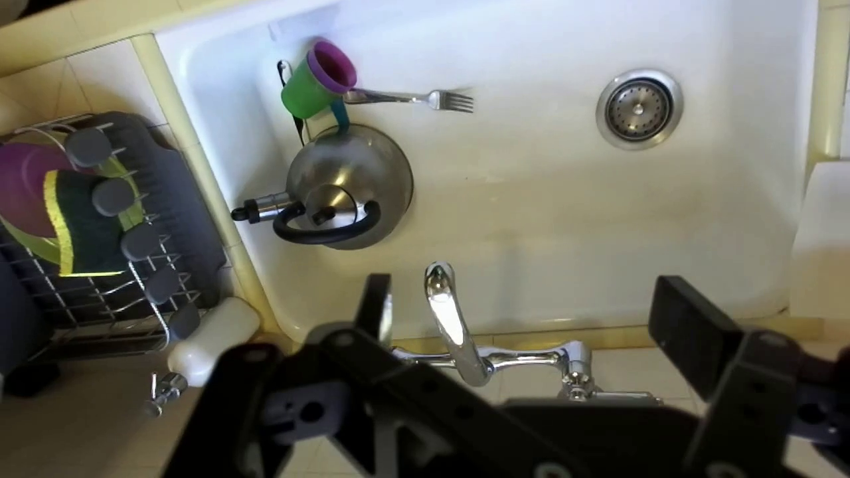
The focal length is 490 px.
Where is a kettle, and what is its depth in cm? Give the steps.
Pixel: (346, 196)
Edge pixels: (294, 158), (371, 244)
Span in pixels = sqrt((371 - 294)**2 + (244 - 158)**2) = 115 px
Actual span ~ 17.1 cm
Depth = focal length * actual span / span in pixels = 490 * 17.1 / 115 = 72.9 cm
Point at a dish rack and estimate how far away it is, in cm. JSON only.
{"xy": [104, 319], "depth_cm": 76.8}
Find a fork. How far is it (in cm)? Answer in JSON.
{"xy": [443, 100], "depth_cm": 72.2}
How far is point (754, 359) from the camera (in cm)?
10.6
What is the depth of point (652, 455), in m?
0.083
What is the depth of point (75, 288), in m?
0.738
